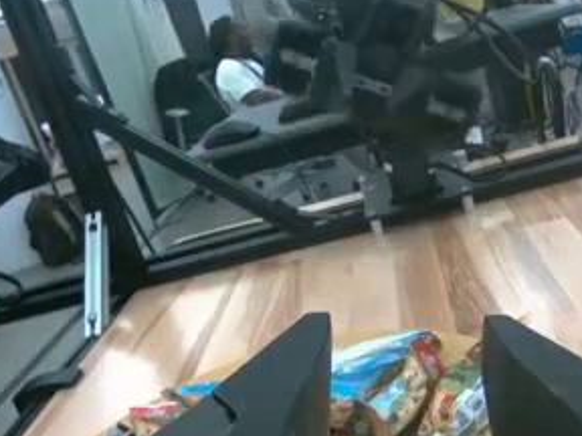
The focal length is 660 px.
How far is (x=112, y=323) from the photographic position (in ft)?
2.430

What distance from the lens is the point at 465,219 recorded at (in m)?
0.710

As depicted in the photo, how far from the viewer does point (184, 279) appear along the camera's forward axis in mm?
810

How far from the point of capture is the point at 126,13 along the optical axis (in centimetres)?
472.2

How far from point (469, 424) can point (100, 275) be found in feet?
1.692

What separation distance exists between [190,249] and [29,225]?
3.124 metres

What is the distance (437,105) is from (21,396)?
46.3cm

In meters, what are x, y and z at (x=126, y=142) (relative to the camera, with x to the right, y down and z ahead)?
(-0.187, -0.087, 0.774)

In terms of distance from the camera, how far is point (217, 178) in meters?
0.773

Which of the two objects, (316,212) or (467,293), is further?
(316,212)

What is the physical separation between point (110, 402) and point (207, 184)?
0.292 metres

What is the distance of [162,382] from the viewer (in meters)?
0.567

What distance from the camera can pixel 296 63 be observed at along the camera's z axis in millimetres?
591

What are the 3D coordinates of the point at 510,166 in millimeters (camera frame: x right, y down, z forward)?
(268, -63, 785)

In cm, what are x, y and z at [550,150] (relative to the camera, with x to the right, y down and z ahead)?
(32.1, -8.4, 79.0)

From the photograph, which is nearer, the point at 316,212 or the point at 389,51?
the point at 389,51

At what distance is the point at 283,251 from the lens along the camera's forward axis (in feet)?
2.597

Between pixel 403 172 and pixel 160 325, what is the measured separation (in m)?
0.314

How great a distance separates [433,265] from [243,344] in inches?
7.57

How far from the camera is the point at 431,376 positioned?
39.9 cm
